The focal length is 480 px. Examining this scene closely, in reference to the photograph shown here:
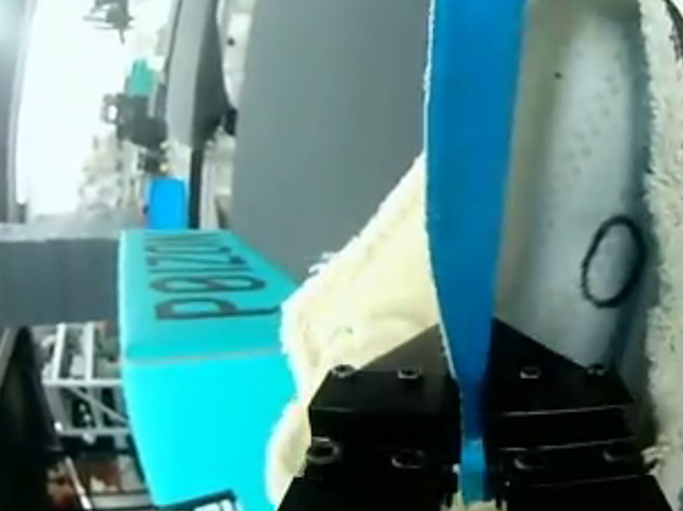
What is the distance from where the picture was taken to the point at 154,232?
1.910ft

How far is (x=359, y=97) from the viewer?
1.003ft

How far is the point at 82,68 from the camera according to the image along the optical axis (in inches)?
165.65

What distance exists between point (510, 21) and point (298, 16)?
1.384 feet

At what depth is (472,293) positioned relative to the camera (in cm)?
7.7

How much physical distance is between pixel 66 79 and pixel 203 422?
5.14 metres

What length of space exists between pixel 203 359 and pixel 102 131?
516.6 cm

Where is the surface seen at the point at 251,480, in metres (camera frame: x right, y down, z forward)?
(-0.069, 0.153, 0.295)

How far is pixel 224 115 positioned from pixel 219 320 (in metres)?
0.98

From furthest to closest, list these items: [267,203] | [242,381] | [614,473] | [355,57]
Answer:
[267,203], [355,57], [242,381], [614,473]

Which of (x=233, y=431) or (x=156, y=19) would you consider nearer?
(x=233, y=431)

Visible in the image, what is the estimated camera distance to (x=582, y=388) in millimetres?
79

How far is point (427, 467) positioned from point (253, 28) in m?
0.62

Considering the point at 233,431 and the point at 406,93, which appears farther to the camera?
the point at 233,431

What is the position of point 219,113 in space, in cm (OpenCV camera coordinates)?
(-32.7, -34.6, 117.2)

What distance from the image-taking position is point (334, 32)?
342 millimetres

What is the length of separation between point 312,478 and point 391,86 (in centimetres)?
24.1

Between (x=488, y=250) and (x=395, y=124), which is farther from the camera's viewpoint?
(x=395, y=124)

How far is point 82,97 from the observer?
14.228 ft

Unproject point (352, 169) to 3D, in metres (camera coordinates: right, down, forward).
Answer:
(0.007, -0.057, 0.317)

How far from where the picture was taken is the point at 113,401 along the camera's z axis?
155.21 inches

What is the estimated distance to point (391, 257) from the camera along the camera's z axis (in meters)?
0.12

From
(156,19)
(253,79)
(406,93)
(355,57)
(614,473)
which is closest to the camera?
(614,473)
